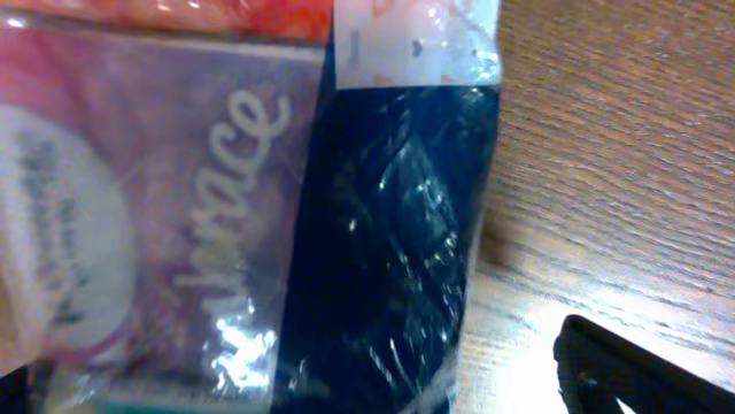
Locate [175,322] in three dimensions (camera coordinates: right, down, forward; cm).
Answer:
(-3.0, 1.8, 5.8)

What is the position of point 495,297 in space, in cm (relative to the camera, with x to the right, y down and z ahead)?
(3.8, 2.7, 11.2)

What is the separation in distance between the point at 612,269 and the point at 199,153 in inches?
4.49

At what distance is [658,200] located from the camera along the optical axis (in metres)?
0.102

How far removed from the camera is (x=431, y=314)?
0.061 m

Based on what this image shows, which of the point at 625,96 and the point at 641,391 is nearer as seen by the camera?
the point at 641,391

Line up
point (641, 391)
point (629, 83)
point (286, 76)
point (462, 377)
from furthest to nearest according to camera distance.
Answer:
point (462, 377) > point (629, 83) > point (641, 391) > point (286, 76)

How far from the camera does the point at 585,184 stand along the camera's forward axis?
4.01 inches

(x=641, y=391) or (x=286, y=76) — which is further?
(x=641, y=391)

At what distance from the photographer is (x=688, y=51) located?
9.2cm

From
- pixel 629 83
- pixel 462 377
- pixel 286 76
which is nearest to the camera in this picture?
pixel 286 76

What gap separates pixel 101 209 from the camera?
5.3 centimetres

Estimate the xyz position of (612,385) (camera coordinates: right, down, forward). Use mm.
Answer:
(54, 39, 81)

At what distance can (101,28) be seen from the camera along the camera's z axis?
0.155 ft

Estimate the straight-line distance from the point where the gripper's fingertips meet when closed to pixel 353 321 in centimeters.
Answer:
4.1

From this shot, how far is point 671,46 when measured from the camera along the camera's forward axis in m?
0.091

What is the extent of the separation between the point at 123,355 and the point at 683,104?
0.136m

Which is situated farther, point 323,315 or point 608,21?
point 608,21

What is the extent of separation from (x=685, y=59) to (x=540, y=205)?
0.049 m

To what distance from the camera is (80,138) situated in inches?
1.97

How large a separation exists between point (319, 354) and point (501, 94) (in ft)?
0.251

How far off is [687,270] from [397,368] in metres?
0.101

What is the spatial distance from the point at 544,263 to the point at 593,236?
15 mm

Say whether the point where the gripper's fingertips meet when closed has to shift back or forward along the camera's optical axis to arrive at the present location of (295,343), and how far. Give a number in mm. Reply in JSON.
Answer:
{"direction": "back", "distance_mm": 37}

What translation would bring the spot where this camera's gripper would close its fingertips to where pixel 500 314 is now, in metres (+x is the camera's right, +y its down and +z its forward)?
(0.041, -0.001, 0.019)

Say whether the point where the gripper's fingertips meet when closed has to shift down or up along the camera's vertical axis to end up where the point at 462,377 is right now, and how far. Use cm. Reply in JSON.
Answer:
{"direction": "down", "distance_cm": 2.2}

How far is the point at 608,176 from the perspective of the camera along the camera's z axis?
3.96 inches
